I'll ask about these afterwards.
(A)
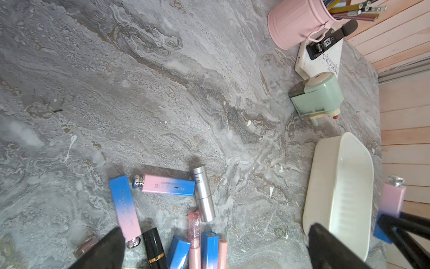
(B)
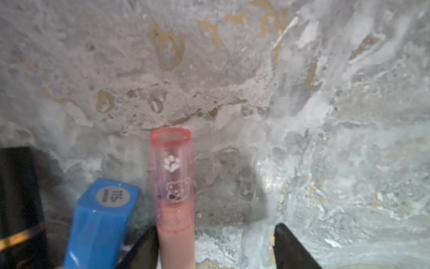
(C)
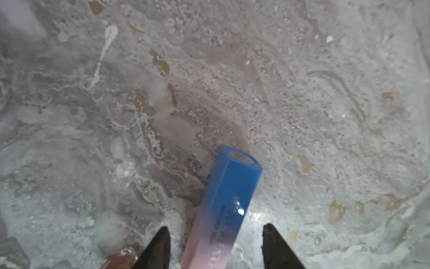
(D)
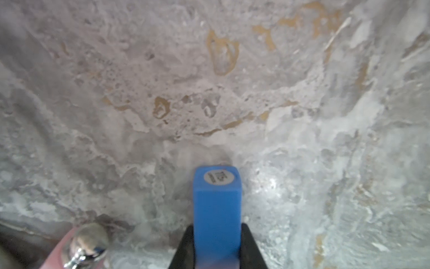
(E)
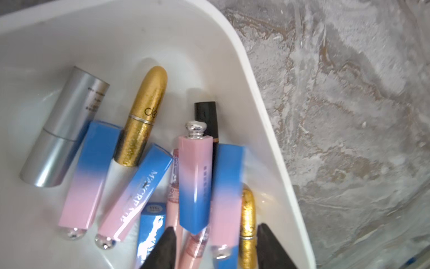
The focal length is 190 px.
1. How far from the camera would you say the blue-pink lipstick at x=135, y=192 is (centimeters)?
Roughly 14.2 cm from the viewpoint.
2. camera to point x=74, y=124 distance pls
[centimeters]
Estimated at 12.1 cm.
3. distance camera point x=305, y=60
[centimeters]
Maybe 19.9 cm.
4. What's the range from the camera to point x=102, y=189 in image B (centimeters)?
Looks like 8.1 cm.
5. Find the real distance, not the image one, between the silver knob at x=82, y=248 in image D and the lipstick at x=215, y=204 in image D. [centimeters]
I'd say 5.9 cm.
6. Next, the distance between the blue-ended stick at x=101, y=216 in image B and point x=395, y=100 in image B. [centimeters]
Best guess: 14.1 cm.
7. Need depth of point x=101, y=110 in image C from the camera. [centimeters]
Roughly 8.7 cm.
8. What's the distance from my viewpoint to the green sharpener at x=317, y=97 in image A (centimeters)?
The green sharpener at x=317, y=97 in image A sits about 36.1 cm away.
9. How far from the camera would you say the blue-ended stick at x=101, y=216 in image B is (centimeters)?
I'd say 7.2 cm.
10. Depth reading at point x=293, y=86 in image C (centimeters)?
It's 9.8 cm away.
